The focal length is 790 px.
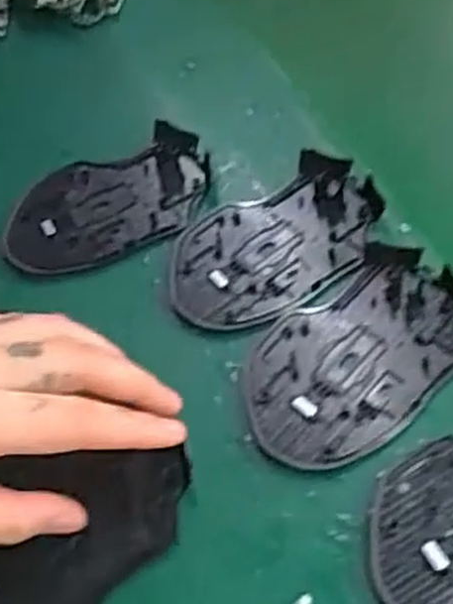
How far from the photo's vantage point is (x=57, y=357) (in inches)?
11.99

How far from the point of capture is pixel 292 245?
15.90 inches

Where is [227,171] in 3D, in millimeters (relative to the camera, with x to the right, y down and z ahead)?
(1, -74, 446)

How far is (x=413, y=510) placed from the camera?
12.59 inches

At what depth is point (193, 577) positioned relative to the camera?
12.58 inches

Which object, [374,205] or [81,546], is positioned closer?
[81,546]

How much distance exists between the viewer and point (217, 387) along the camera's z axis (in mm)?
365

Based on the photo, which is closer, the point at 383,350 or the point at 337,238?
the point at 383,350

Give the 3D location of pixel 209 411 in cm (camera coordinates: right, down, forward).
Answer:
(-0.7, 4.8, 35.8)

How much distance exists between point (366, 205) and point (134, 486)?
0.599 ft

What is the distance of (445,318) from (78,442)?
0.572 feet

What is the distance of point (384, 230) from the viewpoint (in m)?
0.393

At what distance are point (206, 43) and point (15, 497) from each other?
341mm

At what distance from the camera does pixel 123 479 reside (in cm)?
33.3

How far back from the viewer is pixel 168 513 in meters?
0.333

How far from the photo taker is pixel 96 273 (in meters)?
0.410

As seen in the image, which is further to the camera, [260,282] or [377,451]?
[260,282]

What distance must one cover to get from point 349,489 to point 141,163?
0.221 m

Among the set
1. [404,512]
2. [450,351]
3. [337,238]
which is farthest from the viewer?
[337,238]

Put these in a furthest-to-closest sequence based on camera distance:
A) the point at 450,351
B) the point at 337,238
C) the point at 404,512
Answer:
1. the point at 337,238
2. the point at 450,351
3. the point at 404,512

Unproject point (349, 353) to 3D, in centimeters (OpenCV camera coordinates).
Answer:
(5.6, 2.3, 36.4)

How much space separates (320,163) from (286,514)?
18.7 cm

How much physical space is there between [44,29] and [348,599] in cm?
41.5
